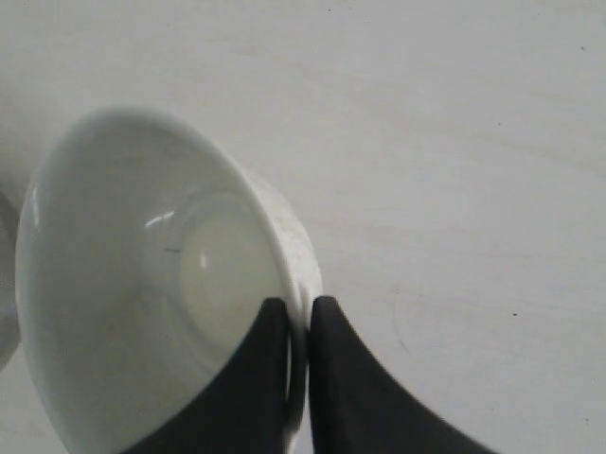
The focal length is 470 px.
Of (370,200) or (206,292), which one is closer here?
(206,292)

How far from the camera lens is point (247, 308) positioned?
17.8 centimetres

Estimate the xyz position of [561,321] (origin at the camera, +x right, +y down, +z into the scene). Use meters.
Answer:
(0.123, 0.054, 0.224)

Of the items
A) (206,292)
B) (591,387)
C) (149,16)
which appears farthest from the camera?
(149,16)

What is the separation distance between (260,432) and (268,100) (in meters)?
0.195

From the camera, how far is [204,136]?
24.0 centimetres

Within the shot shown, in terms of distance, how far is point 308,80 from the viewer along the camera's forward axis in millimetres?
237

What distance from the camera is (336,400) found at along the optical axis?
0.238 feet

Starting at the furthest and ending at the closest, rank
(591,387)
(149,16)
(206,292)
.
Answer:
(149,16) → (591,387) → (206,292)

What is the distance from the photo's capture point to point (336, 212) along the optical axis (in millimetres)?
235

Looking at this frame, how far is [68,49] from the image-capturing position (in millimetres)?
249

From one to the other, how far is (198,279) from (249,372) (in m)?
0.107

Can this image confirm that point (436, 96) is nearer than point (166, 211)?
No

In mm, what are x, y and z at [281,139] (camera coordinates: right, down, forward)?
(-10, -35, 238)

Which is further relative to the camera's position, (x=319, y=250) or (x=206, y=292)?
(x=319, y=250)

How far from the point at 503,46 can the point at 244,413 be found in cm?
21.9

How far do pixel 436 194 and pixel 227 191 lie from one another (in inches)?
4.17

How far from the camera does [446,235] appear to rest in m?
0.229

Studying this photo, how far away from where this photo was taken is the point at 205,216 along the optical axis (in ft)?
0.606

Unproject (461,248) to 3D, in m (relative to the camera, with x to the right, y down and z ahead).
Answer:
(0.078, 0.020, 0.228)

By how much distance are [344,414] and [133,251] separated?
5.32 inches

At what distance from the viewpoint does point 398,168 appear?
9.12 inches

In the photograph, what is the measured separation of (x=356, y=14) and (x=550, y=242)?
146mm
